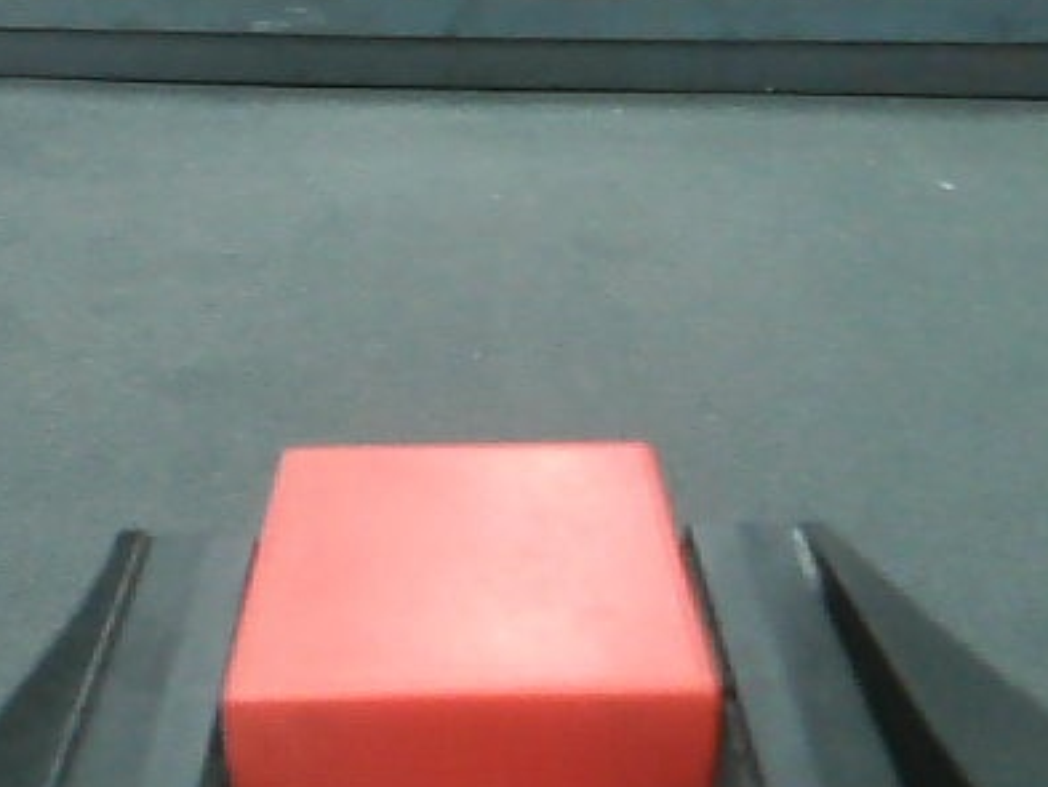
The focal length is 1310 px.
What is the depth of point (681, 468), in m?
0.524
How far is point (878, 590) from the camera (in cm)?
10.0
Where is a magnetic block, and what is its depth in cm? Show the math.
Location: (470, 686)
Edges: (228, 692), (718, 692)
Size in pixels = 718 - 228 = 490 px
Physical size ≈ 3.2 cm
Depth = focal length * physical size / size in pixels = 1310 * 3.2 / 490 = 8.6 cm
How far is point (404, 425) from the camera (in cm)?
55.8
